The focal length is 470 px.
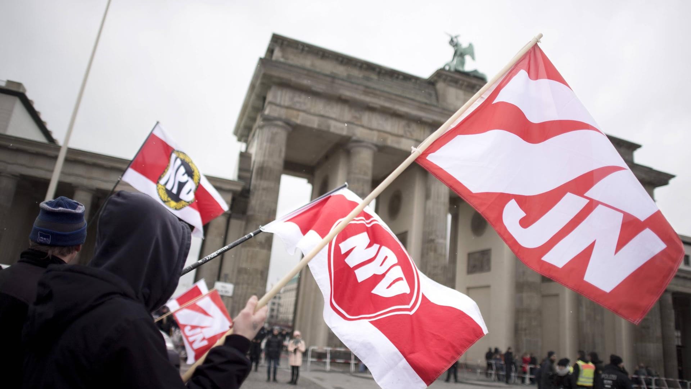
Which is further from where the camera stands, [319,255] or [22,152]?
[22,152]

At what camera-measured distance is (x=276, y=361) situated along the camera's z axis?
13711 mm

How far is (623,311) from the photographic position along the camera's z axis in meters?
3.27

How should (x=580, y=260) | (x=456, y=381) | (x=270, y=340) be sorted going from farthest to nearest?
1. (x=456, y=381)
2. (x=270, y=340)
3. (x=580, y=260)

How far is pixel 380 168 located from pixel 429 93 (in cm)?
551

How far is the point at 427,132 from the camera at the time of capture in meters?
25.4

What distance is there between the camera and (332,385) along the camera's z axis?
1332 centimetres

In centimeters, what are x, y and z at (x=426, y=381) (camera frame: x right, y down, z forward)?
(54, 126, 313)

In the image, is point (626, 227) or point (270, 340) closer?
point (626, 227)

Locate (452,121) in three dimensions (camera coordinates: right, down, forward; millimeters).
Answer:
(838, -568, 3645)

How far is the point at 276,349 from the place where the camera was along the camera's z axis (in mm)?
13789

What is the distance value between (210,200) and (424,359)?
6.06 m

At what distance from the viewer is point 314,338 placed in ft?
77.5

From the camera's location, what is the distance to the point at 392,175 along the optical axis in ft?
9.76

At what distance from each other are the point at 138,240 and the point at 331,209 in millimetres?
2672

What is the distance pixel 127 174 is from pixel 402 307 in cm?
581

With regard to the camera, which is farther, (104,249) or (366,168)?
(366,168)

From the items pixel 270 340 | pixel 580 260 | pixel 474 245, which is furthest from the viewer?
pixel 474 245

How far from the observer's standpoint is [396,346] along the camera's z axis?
3256 millimetres

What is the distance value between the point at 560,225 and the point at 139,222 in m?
3.12

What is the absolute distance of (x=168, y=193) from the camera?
796 centimetres

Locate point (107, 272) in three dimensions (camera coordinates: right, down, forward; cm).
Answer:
(-71, 23, 138)

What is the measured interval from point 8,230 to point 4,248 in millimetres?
989
